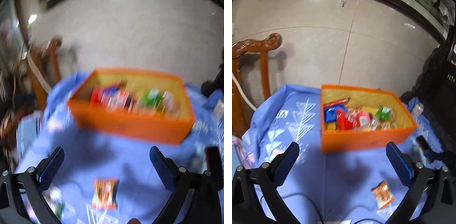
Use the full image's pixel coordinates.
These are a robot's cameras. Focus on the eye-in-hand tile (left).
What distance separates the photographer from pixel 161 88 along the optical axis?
1.242 feet

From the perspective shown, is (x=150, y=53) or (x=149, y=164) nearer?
(x=149, y=164)

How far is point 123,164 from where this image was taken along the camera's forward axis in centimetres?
25.4

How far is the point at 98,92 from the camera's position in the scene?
1.066ft

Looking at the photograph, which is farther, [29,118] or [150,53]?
[29,118]

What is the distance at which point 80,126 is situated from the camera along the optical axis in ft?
1.130

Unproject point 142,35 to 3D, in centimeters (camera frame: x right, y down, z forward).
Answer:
(13.3, -32.5, 35.4)

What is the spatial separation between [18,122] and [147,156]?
947mm

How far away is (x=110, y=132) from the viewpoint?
0.310m

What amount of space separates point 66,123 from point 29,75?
1.847 feet

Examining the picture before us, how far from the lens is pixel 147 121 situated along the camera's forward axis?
0.222 meters

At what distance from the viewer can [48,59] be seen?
1.960ft

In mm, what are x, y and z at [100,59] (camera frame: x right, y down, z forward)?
(-62, -278, 514)

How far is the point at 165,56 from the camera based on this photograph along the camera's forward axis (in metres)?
0.379

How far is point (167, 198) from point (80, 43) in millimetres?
718

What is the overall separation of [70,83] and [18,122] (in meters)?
0.615

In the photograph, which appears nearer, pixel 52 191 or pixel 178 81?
pixel 52 191
